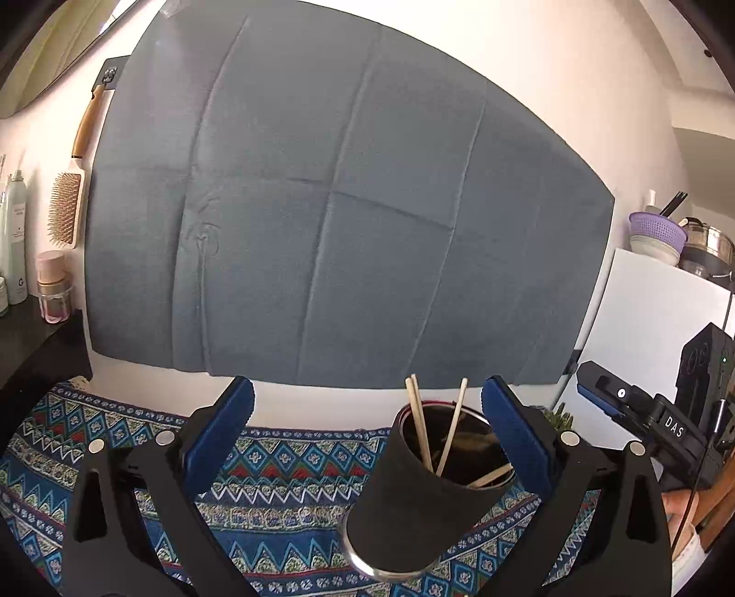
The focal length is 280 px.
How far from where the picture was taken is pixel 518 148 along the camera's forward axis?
1.396 feet

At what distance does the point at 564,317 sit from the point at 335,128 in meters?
0.707

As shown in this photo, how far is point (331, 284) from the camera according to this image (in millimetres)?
406

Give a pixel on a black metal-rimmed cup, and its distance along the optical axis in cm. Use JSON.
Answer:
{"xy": [414, 501], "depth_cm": 14.9}

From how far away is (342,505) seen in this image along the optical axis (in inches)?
10.06

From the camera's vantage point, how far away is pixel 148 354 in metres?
0.351

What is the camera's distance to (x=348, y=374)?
1.548 ft

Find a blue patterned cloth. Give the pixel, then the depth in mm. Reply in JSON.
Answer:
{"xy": [284, 501], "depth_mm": 240}

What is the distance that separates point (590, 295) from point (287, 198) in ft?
2.761

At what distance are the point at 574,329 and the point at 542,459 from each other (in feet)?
2.731

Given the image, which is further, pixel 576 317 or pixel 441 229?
pixel 576 317

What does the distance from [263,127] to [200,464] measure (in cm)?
37.8

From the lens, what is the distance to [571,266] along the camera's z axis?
57.5 centimetres

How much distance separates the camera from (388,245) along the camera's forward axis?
412mm

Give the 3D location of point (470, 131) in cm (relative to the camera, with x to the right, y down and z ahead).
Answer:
(17.4, -28.0, 38.9)

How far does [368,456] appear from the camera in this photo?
0.344 m

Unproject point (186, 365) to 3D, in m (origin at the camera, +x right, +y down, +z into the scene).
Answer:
(-0.287, 0.105, 0.378)

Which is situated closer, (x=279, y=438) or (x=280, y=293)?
(x=279, y=438)

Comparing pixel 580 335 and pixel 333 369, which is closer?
pixel 333 369
